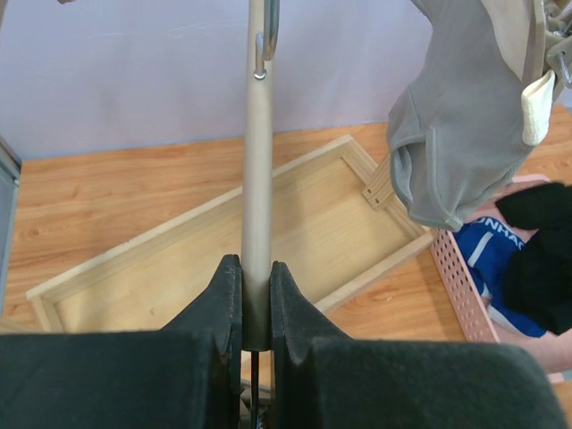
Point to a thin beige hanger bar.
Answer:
(258, 179)

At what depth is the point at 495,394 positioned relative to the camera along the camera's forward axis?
0.104 feet

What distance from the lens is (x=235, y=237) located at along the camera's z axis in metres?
0.63

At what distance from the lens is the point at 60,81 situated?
0.55m

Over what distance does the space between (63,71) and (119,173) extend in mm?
191

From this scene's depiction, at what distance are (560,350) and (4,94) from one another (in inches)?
35.99

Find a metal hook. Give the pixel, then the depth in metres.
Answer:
(264, 40), 0.133 metres

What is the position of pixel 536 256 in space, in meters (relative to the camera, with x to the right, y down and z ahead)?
(0.311, 0.053, 0.495)

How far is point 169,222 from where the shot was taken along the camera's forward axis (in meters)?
0.58

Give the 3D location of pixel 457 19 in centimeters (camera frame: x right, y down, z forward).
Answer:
(13.7, -15.7, 31.7)

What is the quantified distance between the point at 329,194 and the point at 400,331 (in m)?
0.25

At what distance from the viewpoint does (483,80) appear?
0.27m

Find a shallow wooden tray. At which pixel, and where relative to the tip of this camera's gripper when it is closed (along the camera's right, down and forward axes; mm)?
(164, 286), offset (-176, 89, 426)

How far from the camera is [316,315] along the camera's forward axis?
91mm

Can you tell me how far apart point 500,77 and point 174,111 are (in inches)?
20.34

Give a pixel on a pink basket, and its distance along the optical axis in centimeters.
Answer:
(464, 290), 57.0 centimeters

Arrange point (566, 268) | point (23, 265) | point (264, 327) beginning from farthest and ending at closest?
1. point (23, 265)
2. point (566, 268)
3. point (264, 327)

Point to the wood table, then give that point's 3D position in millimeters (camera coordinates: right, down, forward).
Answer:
(100, 197), at (-319, -30, 643)

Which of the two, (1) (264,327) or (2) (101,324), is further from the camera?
(2) (101,324)

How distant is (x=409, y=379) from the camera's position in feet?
0.11

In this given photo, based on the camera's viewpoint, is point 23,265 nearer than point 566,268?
No

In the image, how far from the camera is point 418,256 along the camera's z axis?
65.0 centimetres
